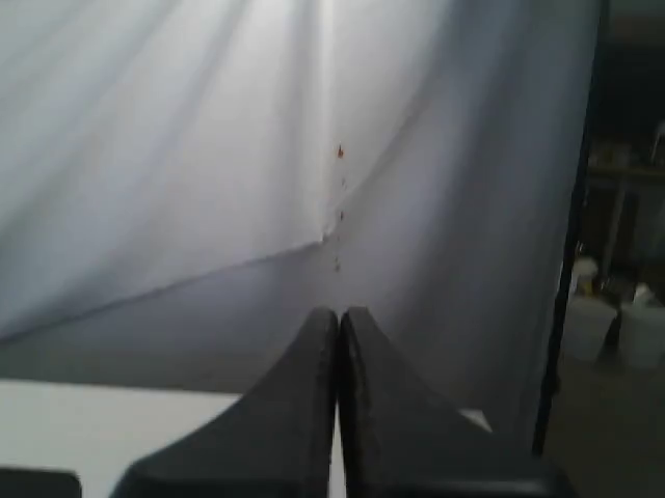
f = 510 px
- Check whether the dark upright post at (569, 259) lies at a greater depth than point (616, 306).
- No.
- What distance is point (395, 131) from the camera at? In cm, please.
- 101.7 cm.
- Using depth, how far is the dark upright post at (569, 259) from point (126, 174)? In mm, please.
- 914 mm.
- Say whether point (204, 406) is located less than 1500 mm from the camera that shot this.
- Yes.
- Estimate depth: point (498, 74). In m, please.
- 1.004 m.
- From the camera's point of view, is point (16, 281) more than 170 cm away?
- No.
